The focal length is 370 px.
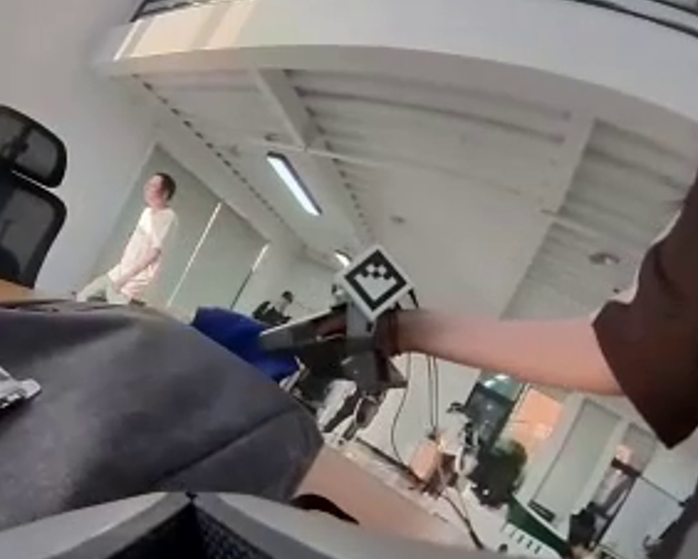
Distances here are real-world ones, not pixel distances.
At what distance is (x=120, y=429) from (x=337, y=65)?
228.4 centimetres

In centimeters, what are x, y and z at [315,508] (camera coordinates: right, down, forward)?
(-2.5, 30.7, 46.6)

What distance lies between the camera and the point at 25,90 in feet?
7.46

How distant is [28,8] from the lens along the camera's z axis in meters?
2.06

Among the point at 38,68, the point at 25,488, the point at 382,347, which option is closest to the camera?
the point at 25,488

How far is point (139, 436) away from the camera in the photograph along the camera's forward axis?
177 millimetres

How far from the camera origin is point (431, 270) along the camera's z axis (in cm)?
528.0

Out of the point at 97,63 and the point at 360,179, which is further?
the point at 360,179

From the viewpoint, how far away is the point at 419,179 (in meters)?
3.43

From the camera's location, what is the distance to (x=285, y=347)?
0.45m

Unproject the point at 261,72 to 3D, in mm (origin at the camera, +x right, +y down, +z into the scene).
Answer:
(-511, -1447, 2418)

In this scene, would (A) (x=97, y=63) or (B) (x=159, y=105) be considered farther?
(B) (x=159, y=105)

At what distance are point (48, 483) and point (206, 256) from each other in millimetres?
4965

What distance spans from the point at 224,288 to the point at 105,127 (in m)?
2.69

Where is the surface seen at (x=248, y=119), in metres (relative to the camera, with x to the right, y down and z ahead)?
(-0.890, -1.596, 3.495)

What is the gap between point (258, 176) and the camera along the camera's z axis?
4695mm

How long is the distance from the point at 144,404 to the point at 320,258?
4947 mm

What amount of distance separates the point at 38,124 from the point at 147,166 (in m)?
3.21

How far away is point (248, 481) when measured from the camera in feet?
0.77

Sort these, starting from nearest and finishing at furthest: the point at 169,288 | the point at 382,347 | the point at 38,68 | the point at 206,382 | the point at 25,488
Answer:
the point at 25,488
the point at 206,382
the point at 382,347
the point at 38,68
the point at 169,288

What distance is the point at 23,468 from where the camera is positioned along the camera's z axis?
118mm

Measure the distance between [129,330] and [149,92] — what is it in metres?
4.25
